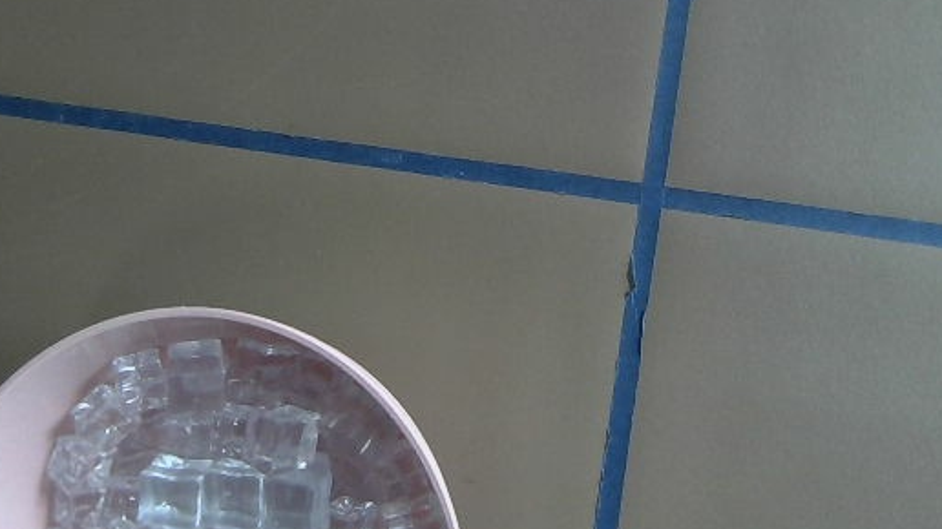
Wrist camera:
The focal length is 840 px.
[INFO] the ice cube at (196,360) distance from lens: 350 millimetres
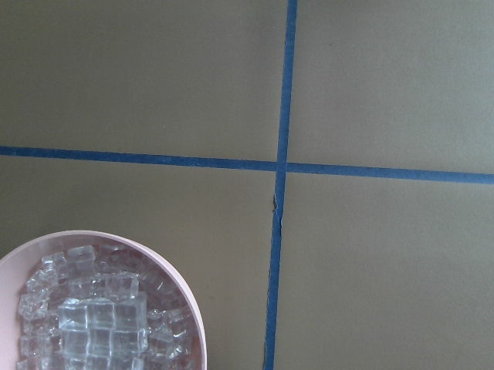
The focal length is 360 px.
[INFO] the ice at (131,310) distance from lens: 318 millimetres
